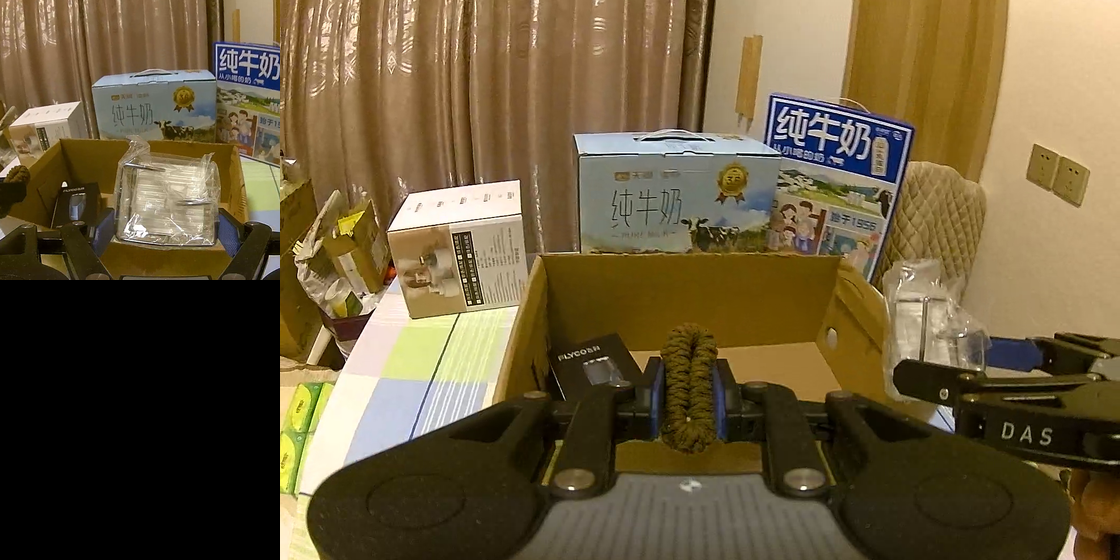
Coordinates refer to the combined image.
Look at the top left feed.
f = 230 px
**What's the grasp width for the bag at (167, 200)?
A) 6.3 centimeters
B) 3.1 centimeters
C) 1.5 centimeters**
A) 6.3 centimeters

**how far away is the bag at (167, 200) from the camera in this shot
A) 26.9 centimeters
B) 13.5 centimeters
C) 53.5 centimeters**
B) 13.5 centimeters

